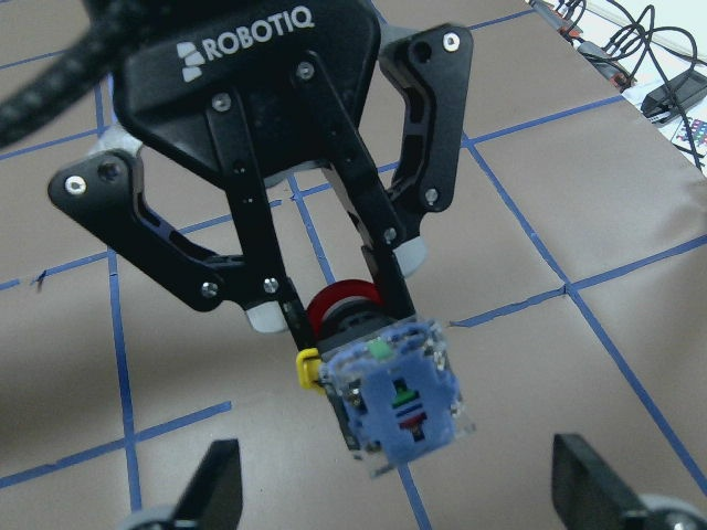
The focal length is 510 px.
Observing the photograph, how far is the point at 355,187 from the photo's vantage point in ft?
0.539

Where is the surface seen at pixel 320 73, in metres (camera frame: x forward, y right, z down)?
(0.150, -0.010, -0.056)

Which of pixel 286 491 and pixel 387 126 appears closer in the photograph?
pixel 286 491

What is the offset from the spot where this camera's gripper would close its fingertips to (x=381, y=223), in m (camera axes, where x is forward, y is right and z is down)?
(0.011, -0.003, -0.071)

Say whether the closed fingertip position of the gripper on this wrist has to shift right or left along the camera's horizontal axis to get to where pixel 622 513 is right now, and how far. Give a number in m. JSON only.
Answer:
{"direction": "right", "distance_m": 0.045}

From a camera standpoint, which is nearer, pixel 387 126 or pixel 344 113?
pixel 344 113

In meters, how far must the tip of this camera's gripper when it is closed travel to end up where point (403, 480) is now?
0.329

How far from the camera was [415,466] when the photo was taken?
0.463m

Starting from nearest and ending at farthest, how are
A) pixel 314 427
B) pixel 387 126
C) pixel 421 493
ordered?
pixel 421 493 → pixel 314 427 → pixel 387 126

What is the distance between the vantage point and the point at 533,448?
0.465 meters

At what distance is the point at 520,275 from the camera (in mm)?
567

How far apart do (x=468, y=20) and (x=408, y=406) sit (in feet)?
2.773

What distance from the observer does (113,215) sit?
5.93 inches

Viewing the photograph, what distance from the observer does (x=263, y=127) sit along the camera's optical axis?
0.155 meters

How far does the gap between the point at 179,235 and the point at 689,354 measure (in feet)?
1.707

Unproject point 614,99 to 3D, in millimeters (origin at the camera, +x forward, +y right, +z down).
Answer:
(712, 359, -229)

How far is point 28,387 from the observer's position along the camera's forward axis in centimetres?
53.5

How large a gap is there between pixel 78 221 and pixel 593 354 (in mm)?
492

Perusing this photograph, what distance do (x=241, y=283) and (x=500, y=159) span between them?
564 millimetres

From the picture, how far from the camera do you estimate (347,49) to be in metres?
0.153

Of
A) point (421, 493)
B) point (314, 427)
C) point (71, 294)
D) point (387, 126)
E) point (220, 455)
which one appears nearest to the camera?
point (220, 455)

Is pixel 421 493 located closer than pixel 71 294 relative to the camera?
Yes

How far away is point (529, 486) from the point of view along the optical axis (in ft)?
1.470

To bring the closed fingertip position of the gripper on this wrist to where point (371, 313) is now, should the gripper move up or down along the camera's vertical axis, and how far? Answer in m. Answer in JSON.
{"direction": "up", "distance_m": 0.041}

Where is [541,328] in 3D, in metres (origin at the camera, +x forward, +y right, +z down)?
(0.531, 0.192, 0.066)

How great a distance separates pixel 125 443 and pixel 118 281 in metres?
0.195

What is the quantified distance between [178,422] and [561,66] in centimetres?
70.3
